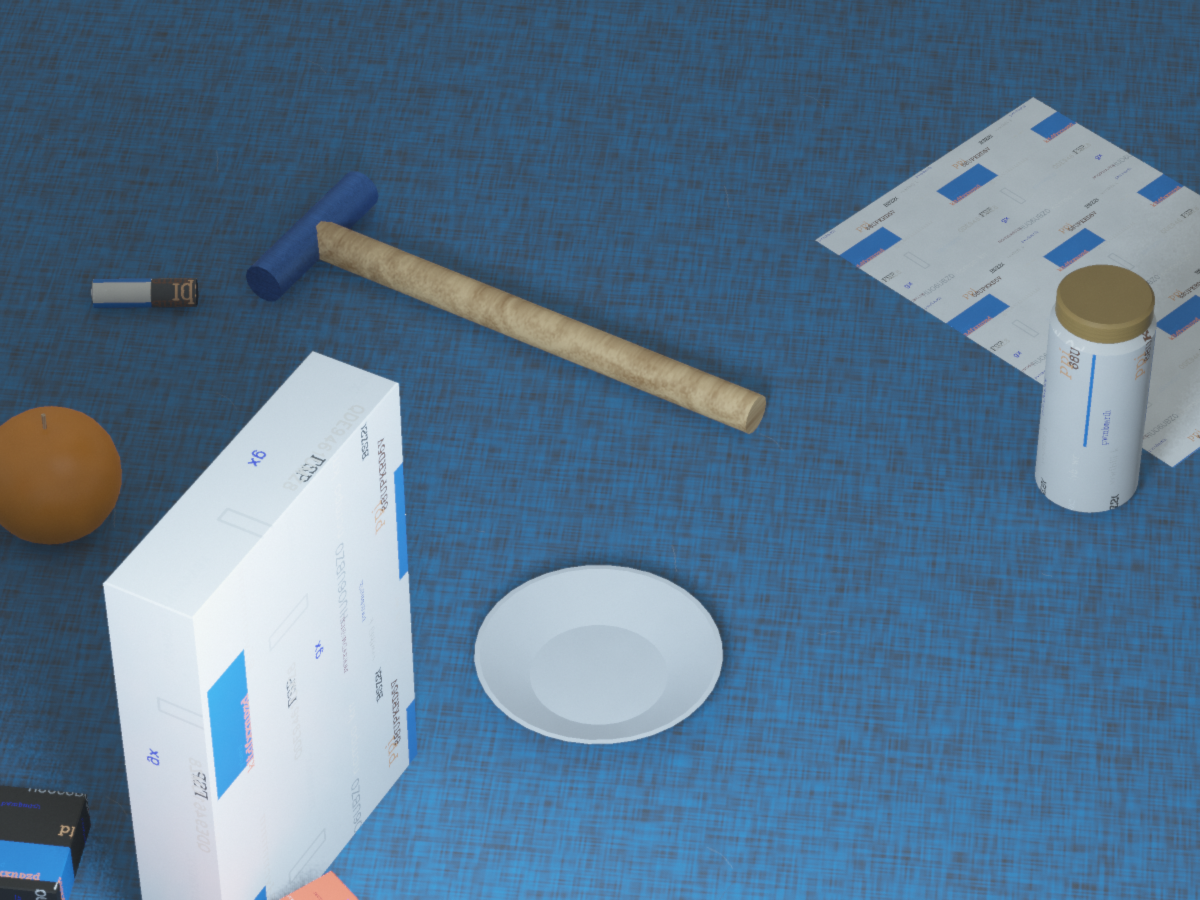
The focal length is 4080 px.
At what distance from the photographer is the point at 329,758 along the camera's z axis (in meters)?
2.18

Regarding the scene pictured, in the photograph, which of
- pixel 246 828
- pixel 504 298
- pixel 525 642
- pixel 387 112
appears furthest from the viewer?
pixel 387 112

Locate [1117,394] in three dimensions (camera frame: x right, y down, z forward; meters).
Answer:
(0.299, -0.032, 2.355)

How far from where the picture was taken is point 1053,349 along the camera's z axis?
7.731 ft

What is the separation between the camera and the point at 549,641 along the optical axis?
2.35 m

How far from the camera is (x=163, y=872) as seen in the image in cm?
212.3

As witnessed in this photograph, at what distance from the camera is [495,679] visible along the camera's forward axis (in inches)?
90.74

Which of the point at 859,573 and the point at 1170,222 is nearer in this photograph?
the point at 859,573

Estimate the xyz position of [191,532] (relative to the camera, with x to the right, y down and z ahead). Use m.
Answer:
(-0.202, 0.041, 2.013)

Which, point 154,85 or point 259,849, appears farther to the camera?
point 154,85

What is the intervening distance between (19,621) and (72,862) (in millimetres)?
204

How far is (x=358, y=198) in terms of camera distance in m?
2.61

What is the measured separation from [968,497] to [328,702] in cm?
47.4

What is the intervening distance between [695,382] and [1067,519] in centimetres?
24.0

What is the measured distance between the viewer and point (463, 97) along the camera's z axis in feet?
8.92

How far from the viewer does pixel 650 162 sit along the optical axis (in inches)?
105.07

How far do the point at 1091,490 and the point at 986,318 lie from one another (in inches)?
7.43
